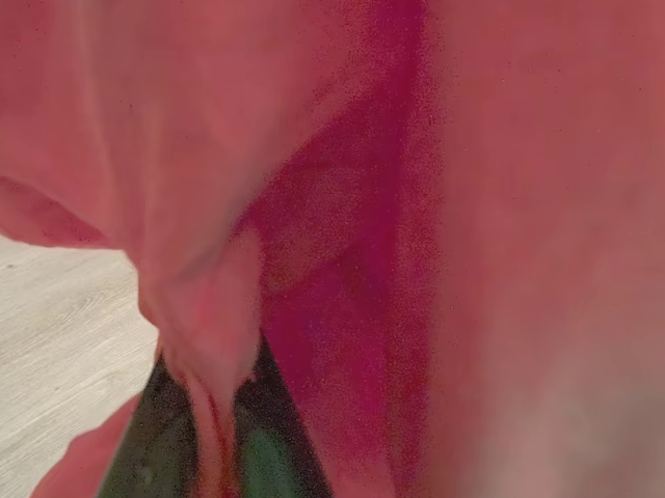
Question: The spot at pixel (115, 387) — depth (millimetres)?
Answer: 763 millimetres

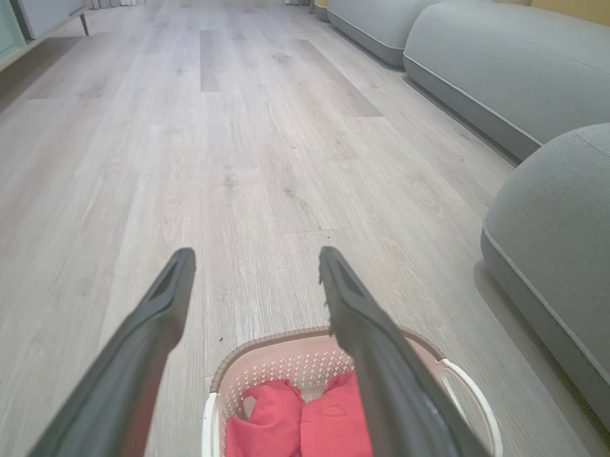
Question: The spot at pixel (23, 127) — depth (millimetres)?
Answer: 1023 millimetres

